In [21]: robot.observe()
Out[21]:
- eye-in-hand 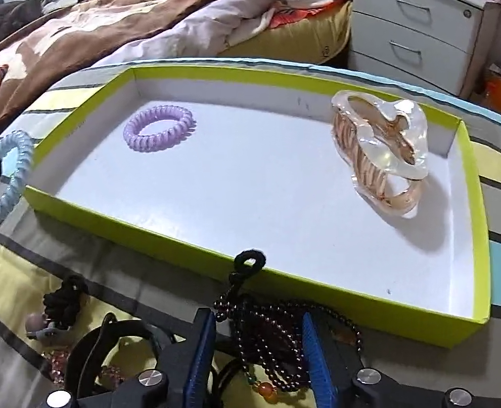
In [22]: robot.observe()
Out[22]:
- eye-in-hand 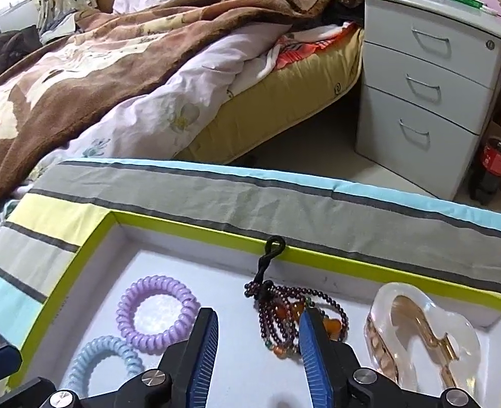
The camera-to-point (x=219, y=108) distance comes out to 0.642 m.
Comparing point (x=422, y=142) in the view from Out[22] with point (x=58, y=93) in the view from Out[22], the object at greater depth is point (x=422, y=142) in the view from Out[22].
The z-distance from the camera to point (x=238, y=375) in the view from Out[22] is 0.154 m.
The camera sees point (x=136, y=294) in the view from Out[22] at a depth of 0.194 m.
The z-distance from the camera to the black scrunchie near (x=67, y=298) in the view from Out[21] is 0.130 m.
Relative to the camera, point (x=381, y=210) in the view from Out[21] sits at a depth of 0.168 m.
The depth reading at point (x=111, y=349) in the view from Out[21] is 0.114 m.
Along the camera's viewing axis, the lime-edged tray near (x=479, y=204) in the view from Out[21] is 0.129 m out.
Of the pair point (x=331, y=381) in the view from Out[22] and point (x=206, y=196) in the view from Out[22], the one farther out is point (x=206, y=196) in the view from Out[22].
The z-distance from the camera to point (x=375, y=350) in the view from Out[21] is 0.118 m.
